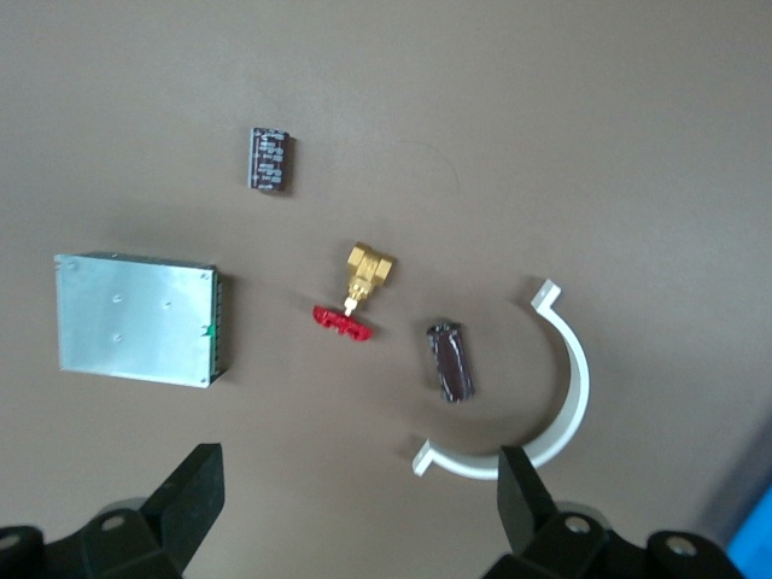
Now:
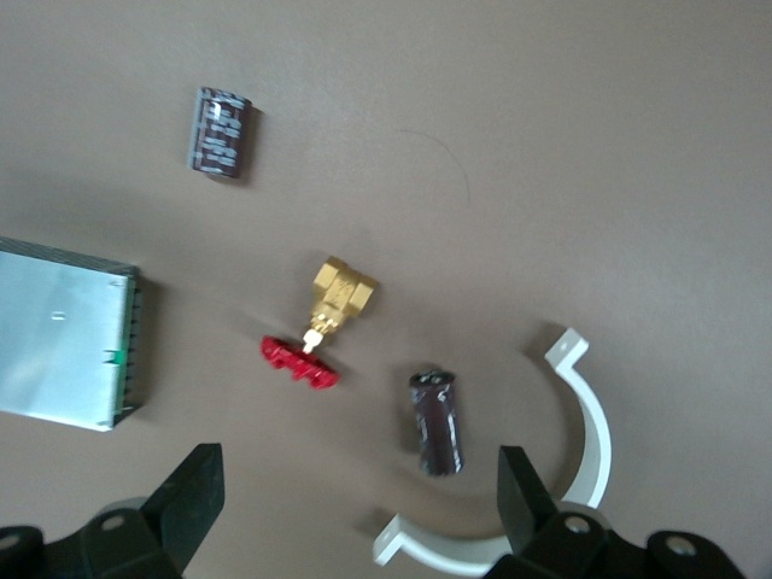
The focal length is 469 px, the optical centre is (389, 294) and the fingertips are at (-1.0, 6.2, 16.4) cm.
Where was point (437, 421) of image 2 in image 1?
[450, 357]
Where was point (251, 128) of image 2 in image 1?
[290, 152]
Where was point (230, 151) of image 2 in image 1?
[278, 171]
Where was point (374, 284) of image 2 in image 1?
[392, 259]
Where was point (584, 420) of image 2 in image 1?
[566, 349]
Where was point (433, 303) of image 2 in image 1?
[439, 270]
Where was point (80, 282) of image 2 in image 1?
[180, 278]
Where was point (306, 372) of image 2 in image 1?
[347, 332]
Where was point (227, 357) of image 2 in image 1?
[287, 327]
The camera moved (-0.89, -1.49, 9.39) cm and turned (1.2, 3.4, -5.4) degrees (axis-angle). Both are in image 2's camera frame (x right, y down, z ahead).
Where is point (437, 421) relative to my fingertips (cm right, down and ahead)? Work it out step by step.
In image 1: (450, 357)
Lens distortion: small
Corrected for the turn = (450, 357) rotated by (-1.2, -3.4, 5.4) degrees = (415, 371)
Parallax in y = 371 − 421 = -50 px
Pixels from centre = 371 − 294 = 77 px
Depth = (focal length × move down − pixels from centre × move ahead) / parallax = (469 × (-1.49) − 77 × 9.39) / (-50) = (-698.81 − 723.03) / (-50) = -1421.84 / (-50) = 28.4 cm
Right of the camera = (x − centre x) × depth / focal length = (437 − 389) × 28.4 / 469 = 2.9 cm
Down from the camera = (y − centre y) × depth / focal length = (421 − 294) × 28.4 / 469 = 7.7 cm
Offset = (right, down, depth) − fingertips = (2.9, 7.7, 28.4) − (-1.0, 6.2, 16.4) = (3.9, 1.5, 12.0) cm
Between the fingers? no
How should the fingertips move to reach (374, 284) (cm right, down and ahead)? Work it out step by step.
In image 1: (392, 259)
Lens distortion: small
Corrected for the turn = (392, 259) rotated by (-1.2, -3.4, 5.4) degrees = (367, 268)
Parallax in y = 268 − 284 = -16 px
Pixels from centre = 268 − 294 = -26 px
Depth = (focal length × move down − pixels from centre × move ahead) / parallax = (469 × (-1.49) − (-26) × 9.39) / (-16) = (-698.81 − (-244.14)) / (-16) = -454.67 / (-16) = 28.4 cm
Right of the camera = (x − centre x) × depth / focal length = (374 − 389) × 28.4 / 469 = -0.9 cm
Down from the camera = (y − centre y) × depth / focal length = (284 − 294) × 28.4 / 469 = -0.6 cm
Offset = (right, down, depth) − fingertips = (-0.9, -0.6, 28.4) − (-1.0, 6.2, 16.4) = (0.1, -6.8, 12.0) cm
Between the fingers? no
